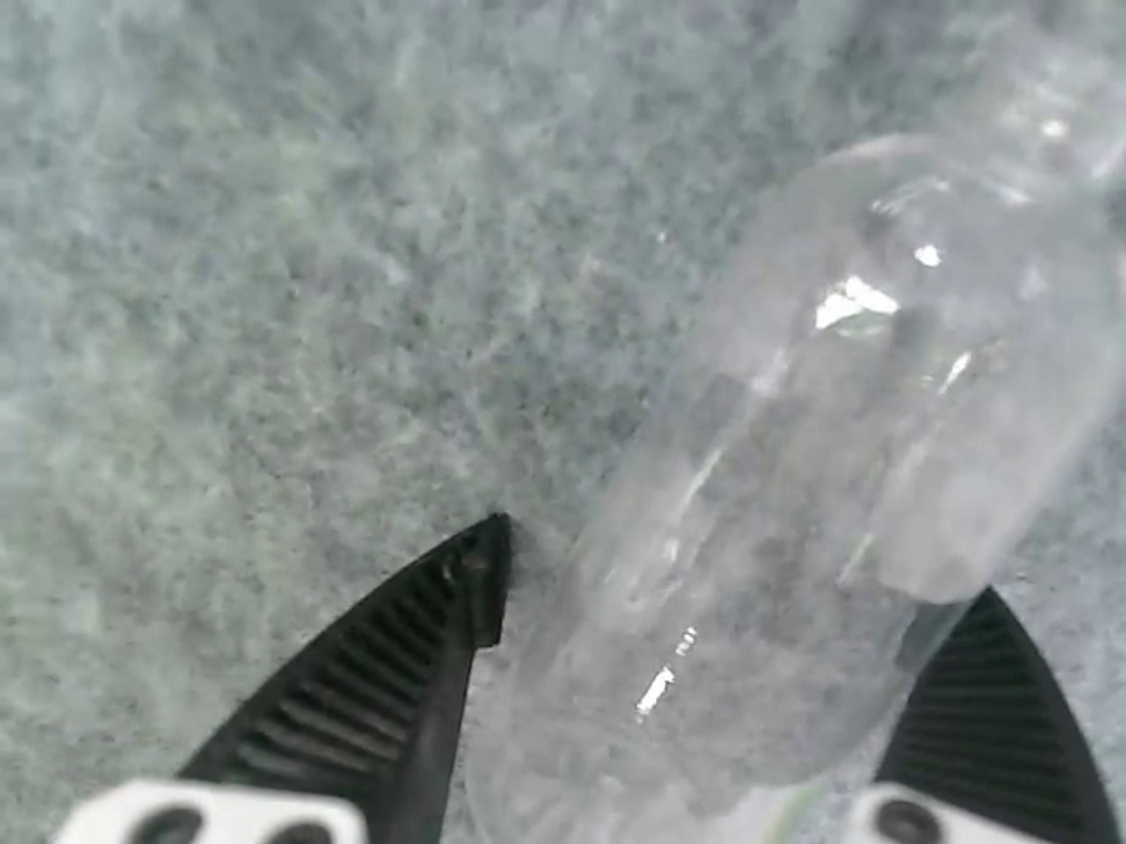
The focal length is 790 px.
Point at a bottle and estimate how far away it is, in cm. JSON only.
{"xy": [898, 370], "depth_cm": 10.4}
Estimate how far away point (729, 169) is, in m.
0.10
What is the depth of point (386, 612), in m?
0.10
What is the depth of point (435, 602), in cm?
10.2
